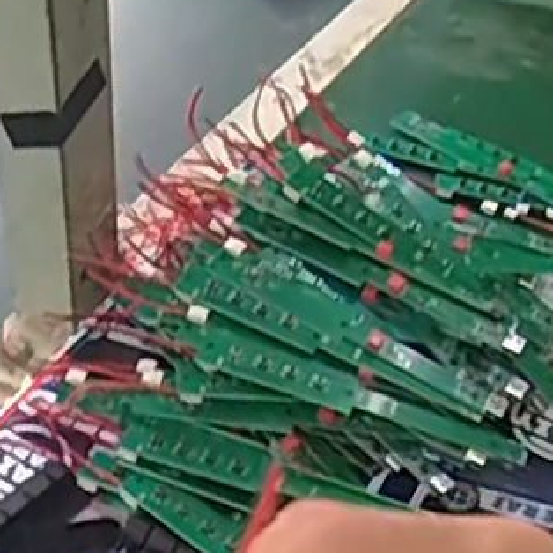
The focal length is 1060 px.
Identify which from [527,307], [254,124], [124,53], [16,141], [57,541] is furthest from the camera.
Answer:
[124,53]

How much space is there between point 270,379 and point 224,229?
0.08 meters

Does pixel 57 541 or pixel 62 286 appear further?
pixel 62 286

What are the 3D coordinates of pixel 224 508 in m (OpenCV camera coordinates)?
(-0.021, 0.094, 0.434)

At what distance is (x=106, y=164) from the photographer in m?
0.50

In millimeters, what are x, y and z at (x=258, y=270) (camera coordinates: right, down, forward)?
(-9, -3, 481)

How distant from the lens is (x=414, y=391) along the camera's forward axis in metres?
0.46

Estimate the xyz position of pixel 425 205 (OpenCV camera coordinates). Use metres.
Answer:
(0.075, -0.036, 0.544)

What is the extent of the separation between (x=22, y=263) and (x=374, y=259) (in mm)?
171

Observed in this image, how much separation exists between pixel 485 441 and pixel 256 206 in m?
0.15

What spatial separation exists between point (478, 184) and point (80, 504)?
32.9 centimetres

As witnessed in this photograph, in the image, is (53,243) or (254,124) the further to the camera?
(254,124)

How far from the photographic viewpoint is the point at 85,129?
1.554 ft

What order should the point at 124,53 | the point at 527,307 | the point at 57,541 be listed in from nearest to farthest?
the point at 57,541, the point at 527,307, the point at 124,53

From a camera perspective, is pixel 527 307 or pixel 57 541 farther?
pixel 527 307

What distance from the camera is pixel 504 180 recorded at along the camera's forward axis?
0.65 m

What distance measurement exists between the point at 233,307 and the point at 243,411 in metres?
0.05

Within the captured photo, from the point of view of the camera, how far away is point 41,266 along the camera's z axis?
1.665 ft

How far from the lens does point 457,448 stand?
1.457 ft

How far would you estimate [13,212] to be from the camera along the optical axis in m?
0.50

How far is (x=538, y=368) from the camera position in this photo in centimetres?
47.3

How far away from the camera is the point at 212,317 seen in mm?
466

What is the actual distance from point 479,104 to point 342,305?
1.232 ft
